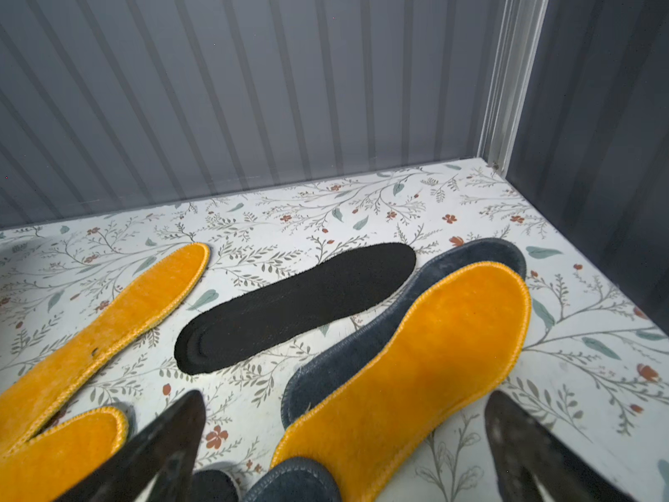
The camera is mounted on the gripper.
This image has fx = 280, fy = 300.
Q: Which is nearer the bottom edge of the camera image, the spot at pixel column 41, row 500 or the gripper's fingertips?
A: The spot at pixel column 41, row 500 is closer to the bottom edge than the gripper's fingertips.
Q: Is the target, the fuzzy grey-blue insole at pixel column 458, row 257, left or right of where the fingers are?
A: Confirmed: right.
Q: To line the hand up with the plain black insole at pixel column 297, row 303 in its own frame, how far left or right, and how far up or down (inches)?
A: Aligning the claw with the plain black insole at pixel column 297, row 303 in the gripper's own frame takes 1.9 inches to the left and 3.0 inches down.
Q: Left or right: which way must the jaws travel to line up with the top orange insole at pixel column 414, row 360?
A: Right, judging by the image.
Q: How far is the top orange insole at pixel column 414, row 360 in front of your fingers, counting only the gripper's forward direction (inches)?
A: That'd be 3.4 inches.
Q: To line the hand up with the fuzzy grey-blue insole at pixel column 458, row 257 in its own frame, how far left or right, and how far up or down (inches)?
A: It's 4.4 inches to the right and 2.0 inches down in the gripper's frame.
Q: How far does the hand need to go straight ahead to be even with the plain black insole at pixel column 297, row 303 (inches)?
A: 6.0 inches.
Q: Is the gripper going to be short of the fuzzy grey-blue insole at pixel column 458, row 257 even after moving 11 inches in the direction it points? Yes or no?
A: no
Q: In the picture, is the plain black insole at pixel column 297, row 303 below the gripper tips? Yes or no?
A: No.
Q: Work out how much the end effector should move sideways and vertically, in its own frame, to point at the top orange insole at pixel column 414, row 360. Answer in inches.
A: The alignment correction needed for the top orange insole at pixel column 414, row 360 in gripper coordinates is 1.9 inches to the right and 2.9 inches down.
